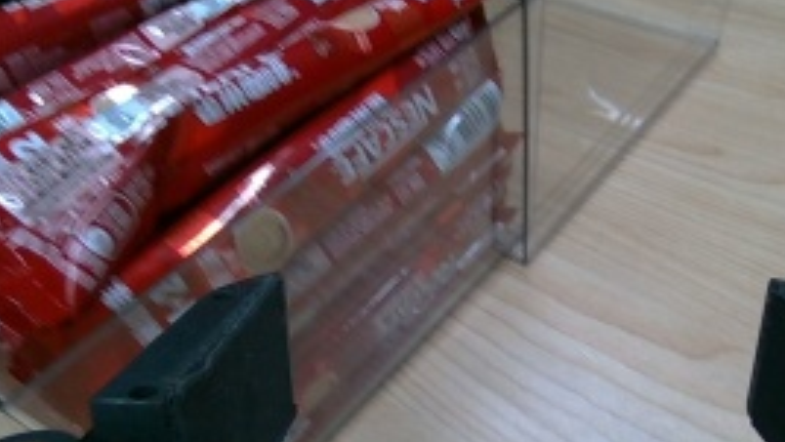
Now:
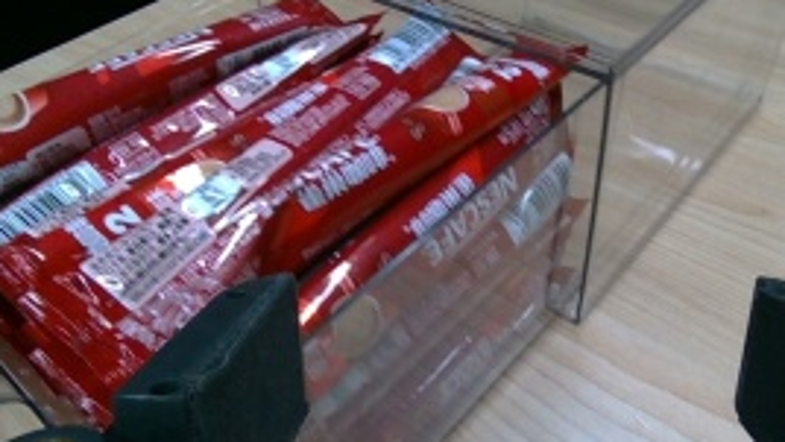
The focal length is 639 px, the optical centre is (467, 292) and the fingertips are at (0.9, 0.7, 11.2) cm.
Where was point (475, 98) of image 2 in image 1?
[386, 17]
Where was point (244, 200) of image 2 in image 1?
[147, 119]
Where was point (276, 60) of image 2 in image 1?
[203, 1]
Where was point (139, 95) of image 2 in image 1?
[59, 35]
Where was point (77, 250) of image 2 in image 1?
out of view
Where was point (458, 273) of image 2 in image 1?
[378, 197]
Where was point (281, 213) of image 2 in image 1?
[176, 125]
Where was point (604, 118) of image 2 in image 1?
[524, 39]
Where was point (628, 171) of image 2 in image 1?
[578, 116]
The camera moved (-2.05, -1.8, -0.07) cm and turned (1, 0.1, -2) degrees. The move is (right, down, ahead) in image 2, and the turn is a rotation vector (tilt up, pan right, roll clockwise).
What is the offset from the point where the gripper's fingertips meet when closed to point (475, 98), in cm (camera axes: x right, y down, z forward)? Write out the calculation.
Same point in image 1: (386, 17)
Lens distortion: small
With the camera's turn undone = (386, 17) rotated by (-1, -0.1, 2) degrees = (395, 27)
Parallax in x = 395 - 475 = -80 px
Pixels from centre = 395 - 467 = -72 px
Depth = (focal length * move right - pixels from centre * move ahead) / parallax = (639 * (-2.05) - (-72) * (-0.07)) / (-80) = (-1309.95 - 5.04) / (-80) = -1314.99 / (-80) = 16.4 cm
Right of the camera = (x - centre x) * depth / focal length = (475 - 467) * 16.4 / 639 = 0.2 cm
Down from the camera = (y - centre y) * depth / focal length = (98 - 292) * 16.4 / 639 = -5.0 cm
Offset = (right, down, depth) - fingertips = (0.2, -5.0, 16.4) - (0.9, 0.7, 11.2) = (-0.7, -5.7, 5.2) cm
Would closing now pinch that exact spot? no
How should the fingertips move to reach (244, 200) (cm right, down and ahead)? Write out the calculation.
Same point in image 1: (147, 119)
Lens distortion: small
With the camera's turn undone = (147, 119) rotated by (-1, -0.1, 2) degrees = (153, 120)
Parallax in x = 153 - 244 = -91 px
Pixels from centre = 153 - 467 = -314 px
Depth = (focal length * move right - pixels from centre * move ahead) / parallax = (639 * (-2.05) - (-314) * (-0.07)) / (-91) = (-1309.95 - 21.98) / (-91) = -1331.93 / (-91) = 14.6 cm
Right of the camera = (x - centre x) * depth / focal length = (244 - 467) * 14.6 / 639 = -5.1 cm
Down from the camera = (y - centre y) * depth / focal length = (200 - 292) * 14.6 / 639 = -2.1 cm
Offset = (right, down, depth) - fingertips = (-5.1, -2.1, 14.6) - (0.9, 0.7, 11.2) = (-6.0, -2.8, 3.4) cm
Would closing now pinch that exact spot? no
